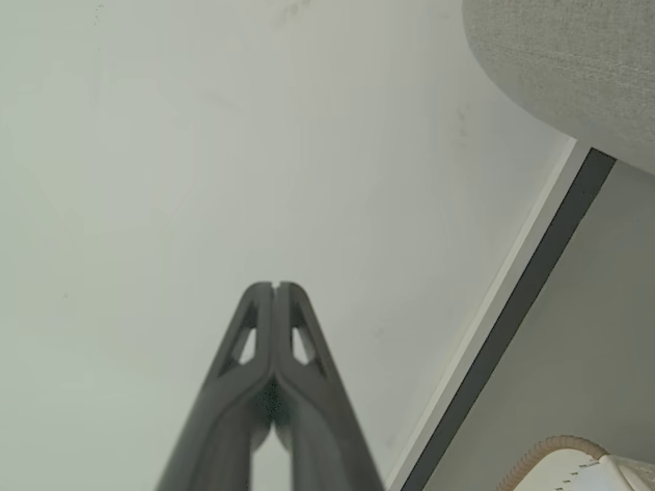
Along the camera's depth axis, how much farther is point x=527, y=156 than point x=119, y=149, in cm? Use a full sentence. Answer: The distance from the camera to point x=527, y=156 minus the distance to point x=119, y=149 comes out to 9.5 centimeters.
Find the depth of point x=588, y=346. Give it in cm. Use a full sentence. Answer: Looking through the camera, point x=588, y=346 is about 64.4 centimeters away.
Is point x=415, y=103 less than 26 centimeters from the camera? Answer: no
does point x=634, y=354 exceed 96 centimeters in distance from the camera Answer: no
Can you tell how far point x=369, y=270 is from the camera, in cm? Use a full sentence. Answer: Seen from the camera, point x=369, y=270 lies at a depth of 65.6 centimeters.
